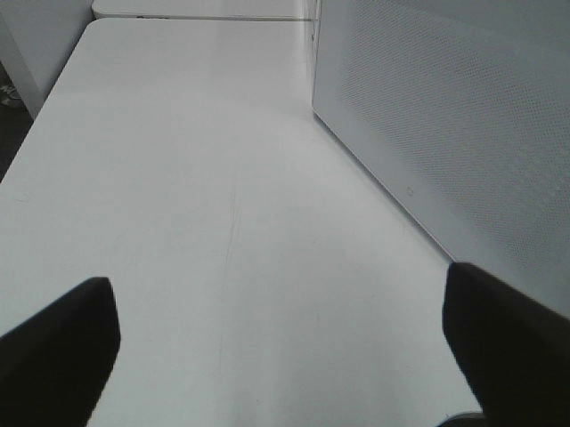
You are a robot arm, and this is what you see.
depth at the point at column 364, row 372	35.2 centimeters
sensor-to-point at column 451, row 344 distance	11.8 centimeters
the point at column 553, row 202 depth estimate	29.4 centimeters
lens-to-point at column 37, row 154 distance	50.9 centimeters
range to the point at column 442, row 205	40.0 centimeters
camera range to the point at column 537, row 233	31.4 centimeters
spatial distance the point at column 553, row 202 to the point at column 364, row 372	18.7 centimeters
